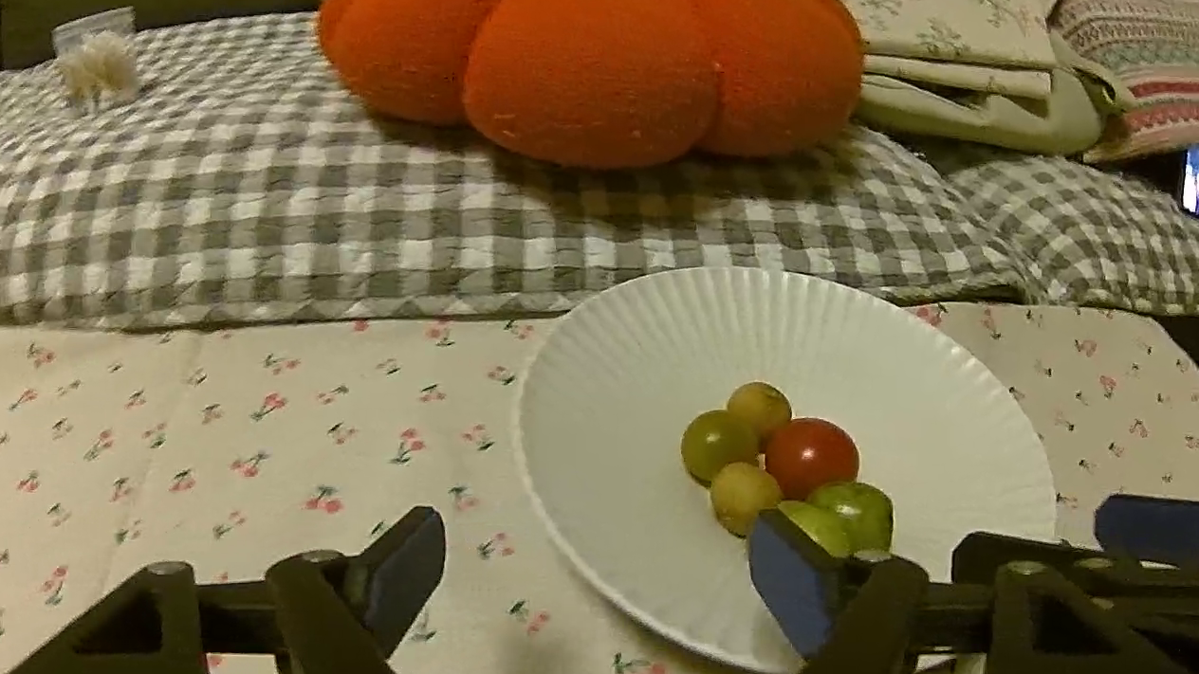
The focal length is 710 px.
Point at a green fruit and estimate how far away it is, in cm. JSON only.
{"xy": [714, 439], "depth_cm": 26.2}
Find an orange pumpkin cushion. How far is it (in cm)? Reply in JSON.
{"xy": [583, 63], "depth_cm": 31.8}
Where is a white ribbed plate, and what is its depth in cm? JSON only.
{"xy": [656, 349], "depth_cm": 30.5}
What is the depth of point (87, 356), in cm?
30.6
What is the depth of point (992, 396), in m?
0.28
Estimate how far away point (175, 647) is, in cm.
6.7
